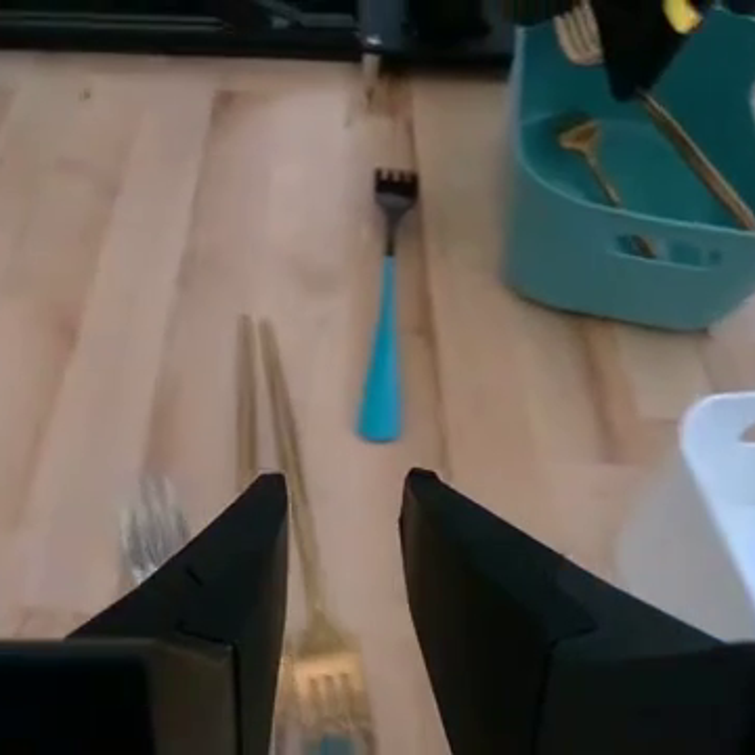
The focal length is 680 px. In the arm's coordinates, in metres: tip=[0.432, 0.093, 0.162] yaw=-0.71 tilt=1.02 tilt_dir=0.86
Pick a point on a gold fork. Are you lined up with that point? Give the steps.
Gold fork: pixel (326, 657)
Where the gripper would land, going straight down: (314, 725)
Gap right in the image ~ 0.005 m
Gap up in the image ~ 0.023 m
Image right, in the arm's axes = (cos(yaw), sin(yaw)) = (cos(-0.71), sin(-0.71)) = (0.758, -0.652)
Image up, in the arm's axes = (-sin(yaw), cos(yaw)) = (0.652, 0.758)
Move = gap right * image right + gap up * image up = 0.005 * (0.758, -0.652) + 0.023 * (0.652, 0.758) = (0.019, 0.014) m
New position = tip + move = (0.432, 0.093) + (0.019, 0.014) = (0.451, 0.107) m
Length of the move = sqrt(0.019**2 + 0.014**2) = 0.024 m
Lined up (within 0.02 m)? 0.024 >= 0.02, so no
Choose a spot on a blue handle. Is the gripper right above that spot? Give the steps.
Blue handle: pixel (382, 395)
Where the gripper would land, going straight down: (314, 725)
Gap right in the image ~ 0.036 m
Gap up in the image ~ 0.143 m
Image right, in the arm's axes = (cos(yaw), sin(yaw)) = (cos(-0.71), sin(-0.71)) = (0.758, -0.652)
Image up, in the arm's axes = (-sin(yaw), cos(yaw)) = (0.652, 0.758)
Move = gap right * image right + gap up * image up = 0.036 * (0.758, -0.652) + 0.143 * (0.652, 0.758) = (0.121, 0.085) m
New position = tip + move = (0.432, 0.093) + (0.121, 0.085) = (0.553, 0.178) m
Length of the move = sqrt(0.121**2 + 0.085**2) = 0.148 m
Lined up (within 0.02 m)? 0.148 >= 0.02, so no
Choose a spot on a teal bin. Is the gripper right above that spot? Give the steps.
Teal bin: pixel (577, 269)
Where the gripper would land, going straight down: (314, 725)
Gap right in the image ~ 0.129 m
Gap up in the image ~ 0.190 m
Image right, in the arm's axes = (cos(yaw), sin(yaw)) = (cos(-0.71), sin(-0.71)) = (0.758, -0.652)
Image up, in the arm's axes = (-sin(yaw), cos(yaw)) = (0.652, 0.758)
Move = gap right * image right + gap up * image up = 0.129 * (0.758, -0.652) + 0.190 * (0.652, 0.758) = (0.222, 0.060) m
New position = tip + move = (0.432, 0.093) + (0.222, 0.060) = (0.654, 0.153) m
Length of the move = sqrt(0.222**2 + 0.060**2) = 0.230 m
Lined up (within 0.02 m)? 0.230 >= 0.02, so no
